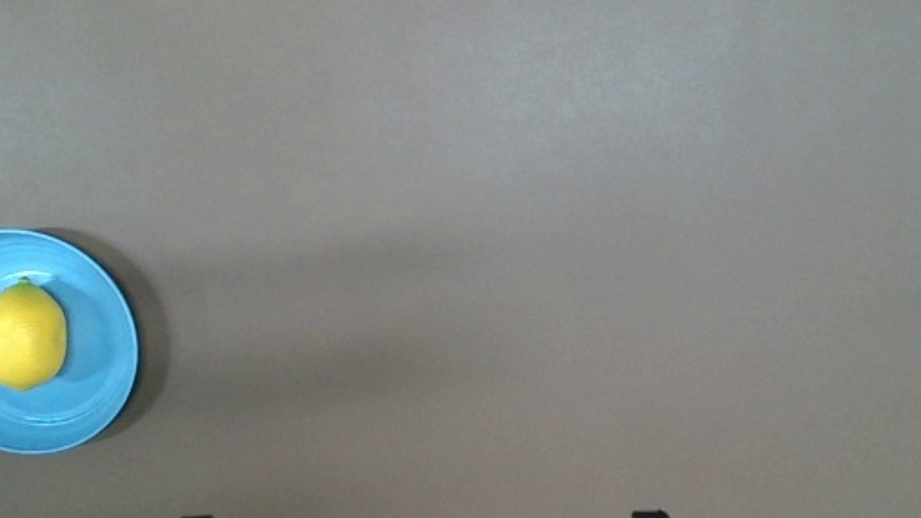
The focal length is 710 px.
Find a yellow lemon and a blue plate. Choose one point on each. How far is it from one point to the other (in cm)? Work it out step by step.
Yellow lemon: pixel (24, 333), depth ≈ 57.1 cm
Blue plate: pixel (93, 378), depth ≈ 62.3 cm
Gap across the image ≈ 5.4 cm
Depth gap = 62.3 − 57.1 = 5.2 cm
Straight-line distance = √(gap across the image² + depth gap²) = √(5.4² + 5.2²) = 7.5 cm
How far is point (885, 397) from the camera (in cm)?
63.1
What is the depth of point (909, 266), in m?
0.611
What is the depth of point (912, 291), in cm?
61.5
